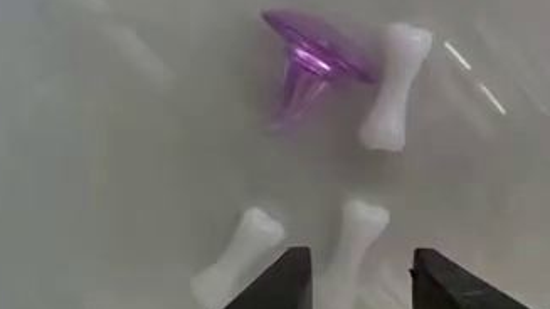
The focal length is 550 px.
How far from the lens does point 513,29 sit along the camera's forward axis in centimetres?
10.6

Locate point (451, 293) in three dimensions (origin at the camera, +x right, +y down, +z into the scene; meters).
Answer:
(0.027, 0.021, 0.081)

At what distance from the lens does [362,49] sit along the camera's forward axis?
110 millimetres

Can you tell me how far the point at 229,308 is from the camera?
78 mm

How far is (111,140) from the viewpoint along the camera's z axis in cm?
11.8

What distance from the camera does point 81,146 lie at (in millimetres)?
119

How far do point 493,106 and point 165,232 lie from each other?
74mm

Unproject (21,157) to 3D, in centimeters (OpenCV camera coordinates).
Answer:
(-5.4, 0.1, 12.1)

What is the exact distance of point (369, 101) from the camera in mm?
111

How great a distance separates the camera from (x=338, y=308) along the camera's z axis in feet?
0.39

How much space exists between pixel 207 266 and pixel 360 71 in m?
0.05

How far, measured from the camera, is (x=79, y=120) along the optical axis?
11.8 cm

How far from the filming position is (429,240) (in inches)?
4.52

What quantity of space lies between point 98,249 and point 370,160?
0.06 m

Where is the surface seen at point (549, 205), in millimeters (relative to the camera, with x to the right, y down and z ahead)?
(58, 11, 111)

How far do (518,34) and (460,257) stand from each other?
48mm

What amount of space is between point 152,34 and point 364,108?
0.04 m

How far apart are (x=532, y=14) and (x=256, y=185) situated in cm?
6.5
